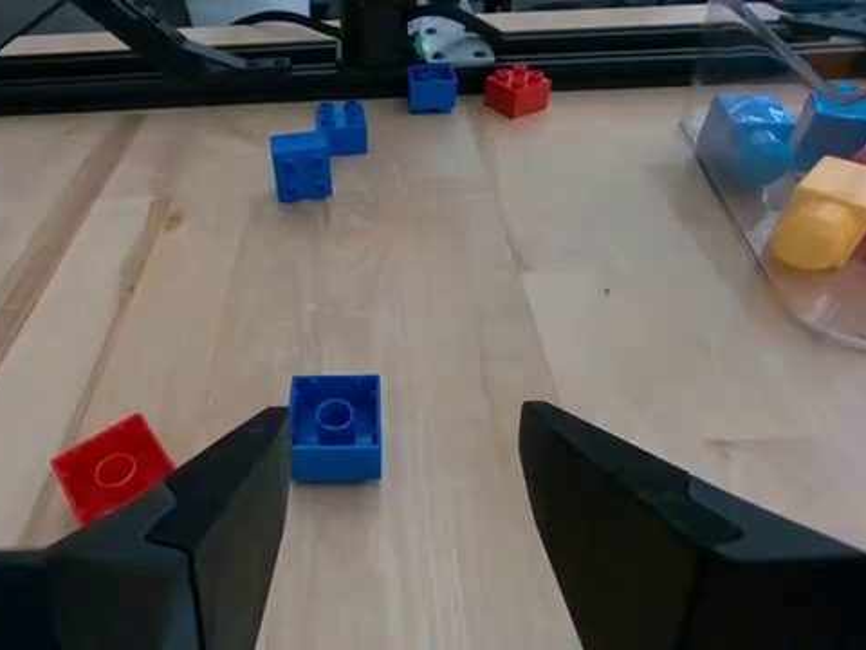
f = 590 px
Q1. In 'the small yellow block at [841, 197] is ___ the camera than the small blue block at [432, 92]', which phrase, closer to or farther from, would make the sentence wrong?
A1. farther from

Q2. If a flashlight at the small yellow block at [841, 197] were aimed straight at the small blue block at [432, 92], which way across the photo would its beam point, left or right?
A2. left

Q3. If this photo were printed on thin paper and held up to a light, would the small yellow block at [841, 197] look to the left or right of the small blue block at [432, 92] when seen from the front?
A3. right

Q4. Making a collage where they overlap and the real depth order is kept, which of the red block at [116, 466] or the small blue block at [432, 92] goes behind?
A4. the small blue block

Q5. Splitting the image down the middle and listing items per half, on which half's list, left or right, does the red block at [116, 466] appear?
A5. left

